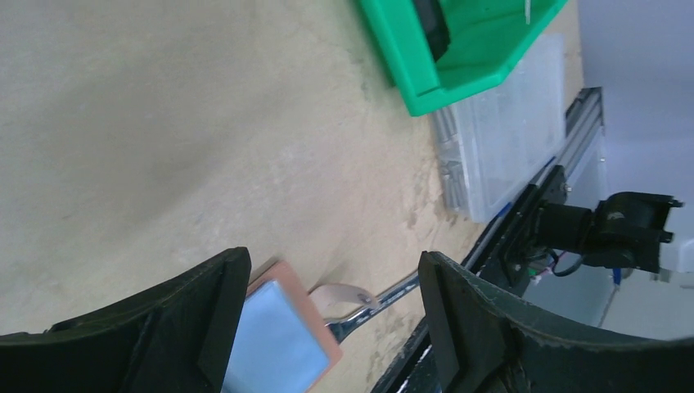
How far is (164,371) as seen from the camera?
0.081 meters

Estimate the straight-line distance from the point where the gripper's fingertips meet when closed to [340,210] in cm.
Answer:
12.5

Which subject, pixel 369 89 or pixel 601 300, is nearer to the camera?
pixel 369 89

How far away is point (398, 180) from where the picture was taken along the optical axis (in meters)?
0.312

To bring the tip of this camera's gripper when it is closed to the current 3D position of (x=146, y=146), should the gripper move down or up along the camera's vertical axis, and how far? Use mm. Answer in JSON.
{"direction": "up", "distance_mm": 51}

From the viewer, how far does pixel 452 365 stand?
103mm

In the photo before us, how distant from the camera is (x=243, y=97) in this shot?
8.27 inches

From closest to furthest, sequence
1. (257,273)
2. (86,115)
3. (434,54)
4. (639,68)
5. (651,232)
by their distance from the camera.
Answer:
(86,115), (257,273), (434,54), (651,232), (639,68)

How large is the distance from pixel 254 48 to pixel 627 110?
0.675m

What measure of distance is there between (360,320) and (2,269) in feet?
0.756

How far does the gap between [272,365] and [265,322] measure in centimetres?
3.4

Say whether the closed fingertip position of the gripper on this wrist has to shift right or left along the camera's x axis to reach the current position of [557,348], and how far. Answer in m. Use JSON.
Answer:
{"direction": "right", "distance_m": 0.038}

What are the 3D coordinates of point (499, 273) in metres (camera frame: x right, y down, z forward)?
(0.191, 0.097, 0.453)

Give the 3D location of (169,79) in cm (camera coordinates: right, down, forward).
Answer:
(-9.5, -6.2, 18.3)

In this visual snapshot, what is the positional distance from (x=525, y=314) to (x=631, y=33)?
662 mm

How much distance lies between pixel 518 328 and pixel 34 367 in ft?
0.260

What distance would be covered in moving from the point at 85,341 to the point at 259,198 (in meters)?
0.172

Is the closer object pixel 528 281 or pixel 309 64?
pixel 309 64

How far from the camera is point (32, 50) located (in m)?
0.148

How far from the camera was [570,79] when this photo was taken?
54.4cm

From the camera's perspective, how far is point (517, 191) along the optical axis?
370mm

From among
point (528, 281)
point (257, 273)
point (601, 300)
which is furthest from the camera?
point (601, 300)

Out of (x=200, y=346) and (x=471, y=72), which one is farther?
(x=471, y=72)

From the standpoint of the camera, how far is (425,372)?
1.254 ft

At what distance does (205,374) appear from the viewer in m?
0.104

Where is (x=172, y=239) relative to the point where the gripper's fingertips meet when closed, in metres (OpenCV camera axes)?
(-0.092, -0.001, 0.047)

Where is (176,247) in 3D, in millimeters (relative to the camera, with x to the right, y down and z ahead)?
(-98, 28, 198)
